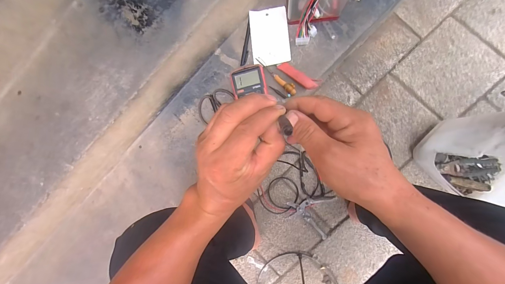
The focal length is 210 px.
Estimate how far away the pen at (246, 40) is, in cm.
58.2
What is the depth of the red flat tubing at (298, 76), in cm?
55.5
